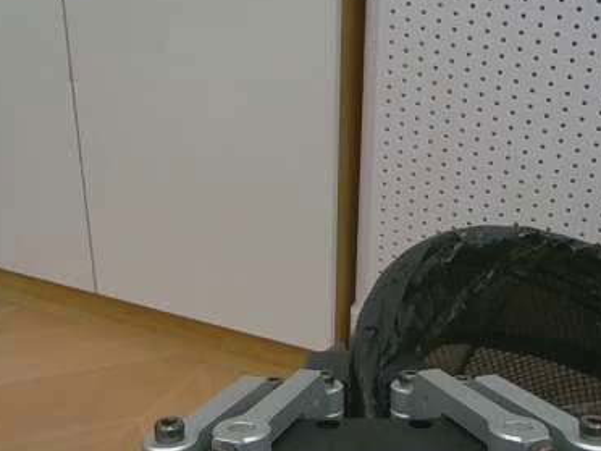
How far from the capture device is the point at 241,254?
0.865 metres

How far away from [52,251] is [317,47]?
564mm

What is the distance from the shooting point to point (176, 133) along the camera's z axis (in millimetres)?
847

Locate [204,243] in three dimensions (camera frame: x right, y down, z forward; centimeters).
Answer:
(-13.2, 2.5, 88.5)

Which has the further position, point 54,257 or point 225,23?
point 54,257

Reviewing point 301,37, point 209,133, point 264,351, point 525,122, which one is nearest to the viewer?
point 525,122

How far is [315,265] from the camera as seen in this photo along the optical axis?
2.688 feet

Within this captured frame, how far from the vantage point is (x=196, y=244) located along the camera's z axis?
892mm

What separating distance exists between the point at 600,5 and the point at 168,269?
0.642 metres

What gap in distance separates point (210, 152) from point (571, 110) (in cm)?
43.9

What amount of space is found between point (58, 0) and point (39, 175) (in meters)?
0.266

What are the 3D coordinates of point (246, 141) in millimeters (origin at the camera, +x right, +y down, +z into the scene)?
(-68, -105, 805)

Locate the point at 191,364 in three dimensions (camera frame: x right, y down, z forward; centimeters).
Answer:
(-16.1, 20.6, 95.2)

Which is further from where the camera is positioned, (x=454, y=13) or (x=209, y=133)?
(x=209, y=133)

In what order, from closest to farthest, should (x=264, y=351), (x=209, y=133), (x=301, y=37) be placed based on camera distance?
1. (x=301, y=37)
2. (x=209, y=133)
3. (x=264, y=351)

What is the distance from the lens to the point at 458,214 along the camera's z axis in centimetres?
71.8

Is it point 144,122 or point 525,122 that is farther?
point 144,122

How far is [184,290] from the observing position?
36.53 inches

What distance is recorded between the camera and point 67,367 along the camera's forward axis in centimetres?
94.5

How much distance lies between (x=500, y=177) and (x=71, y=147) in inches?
23.84

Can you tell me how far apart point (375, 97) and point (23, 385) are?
624 mm

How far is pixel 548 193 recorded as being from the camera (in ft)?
2.178

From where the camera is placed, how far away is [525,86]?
0.643 meters
